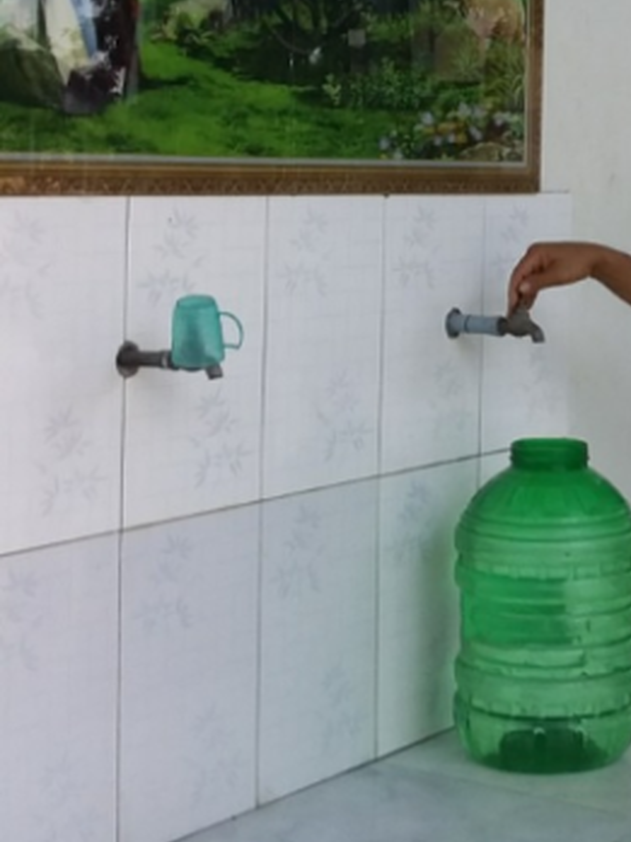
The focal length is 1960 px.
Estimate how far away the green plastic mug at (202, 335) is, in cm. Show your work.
Edge pixels: (210, 296), (211, 375)
Actual size ≈ 8.0 cm
Apparent size = sqrt((211 - 210)^2 + (375 - 296)^2) = 79 px
Depth = focal length * actual size / apparent size = 1960 * 8.0 / 79 = 198.5 cm
